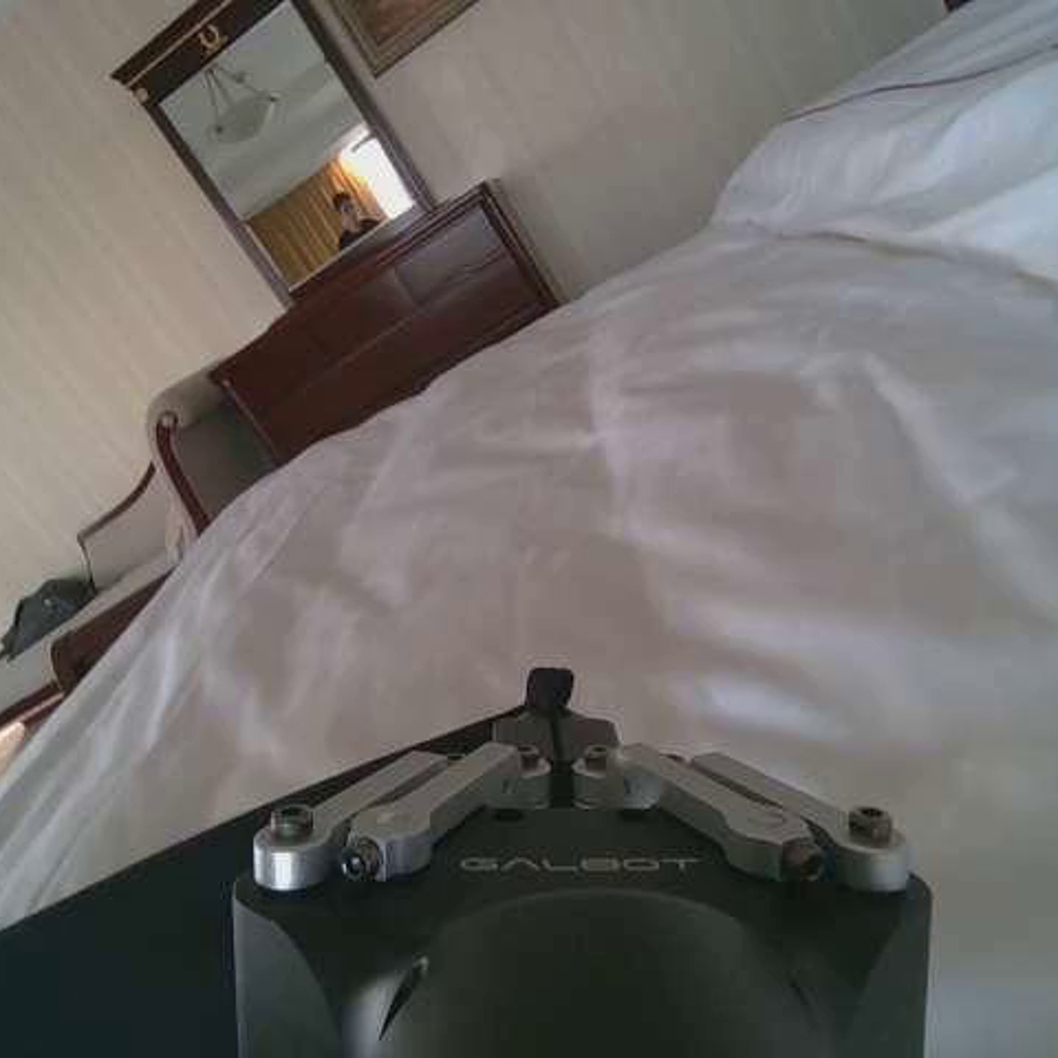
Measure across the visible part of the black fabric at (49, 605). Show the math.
Real size ≈ 41.9 cm
Edges: (1, 641), (85, 580)
Size in pixels = sqrt((85 - 1)^2 + (641 - 580)^2) = 104 px
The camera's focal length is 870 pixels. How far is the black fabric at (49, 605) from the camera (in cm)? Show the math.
Depth = focal length * real size / size in pixels = 870 * 41.9 / 104 = 350.5 cm
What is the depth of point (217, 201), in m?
3.162
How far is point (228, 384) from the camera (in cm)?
301.7
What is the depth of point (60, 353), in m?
3.487
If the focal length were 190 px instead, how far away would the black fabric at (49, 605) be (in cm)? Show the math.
Depth = focal length * real size / size in pixels = 190 * 41.9 / 104 = 76.5 cm
